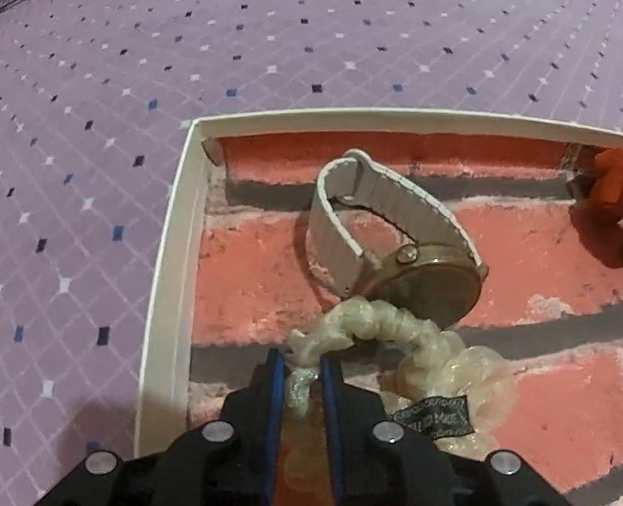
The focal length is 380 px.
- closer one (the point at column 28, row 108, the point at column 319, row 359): the point at column 319, row 359
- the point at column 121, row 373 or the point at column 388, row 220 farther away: the point at column 388, row 220
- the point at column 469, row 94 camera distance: 0.23 meters
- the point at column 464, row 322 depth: 0.15 meters
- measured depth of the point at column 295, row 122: 0.17 meters
